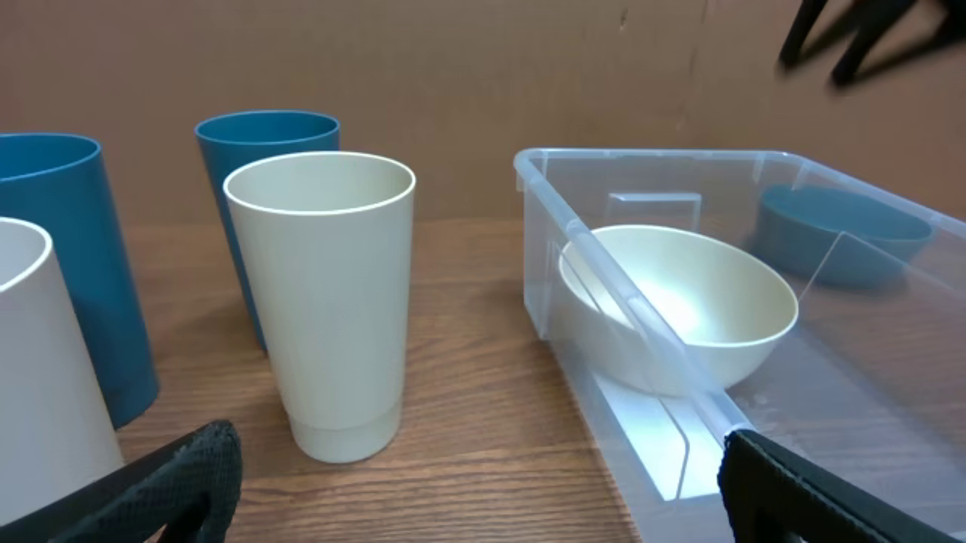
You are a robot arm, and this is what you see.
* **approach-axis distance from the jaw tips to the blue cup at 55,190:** 0.154 m
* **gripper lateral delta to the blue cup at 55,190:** 0.205 m to the left
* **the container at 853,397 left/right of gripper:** right
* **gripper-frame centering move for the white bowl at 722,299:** 0.195 m to the right and 0.124 m down
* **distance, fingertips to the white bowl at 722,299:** 0.363 m
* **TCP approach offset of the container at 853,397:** 0.217 m
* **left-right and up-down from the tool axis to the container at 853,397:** 0.278 m to the right and 0.173 m down
